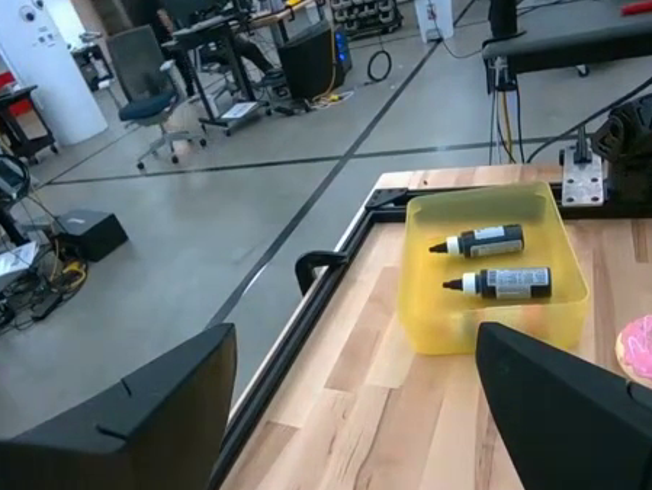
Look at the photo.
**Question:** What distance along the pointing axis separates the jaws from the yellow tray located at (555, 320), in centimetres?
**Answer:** 31.3 centimetres

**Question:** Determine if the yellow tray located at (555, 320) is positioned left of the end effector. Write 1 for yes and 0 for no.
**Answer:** 0

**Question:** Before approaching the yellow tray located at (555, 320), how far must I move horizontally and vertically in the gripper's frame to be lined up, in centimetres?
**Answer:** right 22.2 centimetres, down 15.8 centimetres

